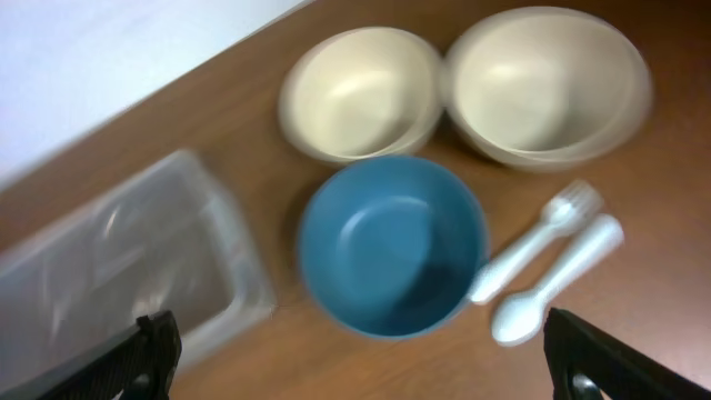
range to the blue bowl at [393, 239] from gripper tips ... 11.5 inches.
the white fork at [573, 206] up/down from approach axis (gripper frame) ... Down 3.3 inches.
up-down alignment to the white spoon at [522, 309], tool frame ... Down 6.2 inches.
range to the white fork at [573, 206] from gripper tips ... 13.4 inches.
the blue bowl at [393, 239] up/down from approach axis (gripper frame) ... Down 5.0 inches.
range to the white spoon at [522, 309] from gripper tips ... 11.4 inches.
